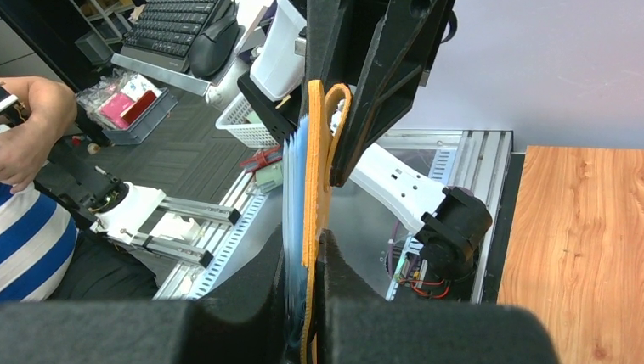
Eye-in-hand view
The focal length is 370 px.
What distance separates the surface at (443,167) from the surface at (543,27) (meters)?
~0.270 meters

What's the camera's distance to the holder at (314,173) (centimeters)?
Somewhere near 10.8 centimeters.

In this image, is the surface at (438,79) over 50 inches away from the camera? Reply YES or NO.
NO

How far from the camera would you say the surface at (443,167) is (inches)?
I'd estimate 27.2 inches.

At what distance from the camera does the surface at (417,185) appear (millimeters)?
I'd say 468 millimeters.

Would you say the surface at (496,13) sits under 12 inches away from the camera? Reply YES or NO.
NO

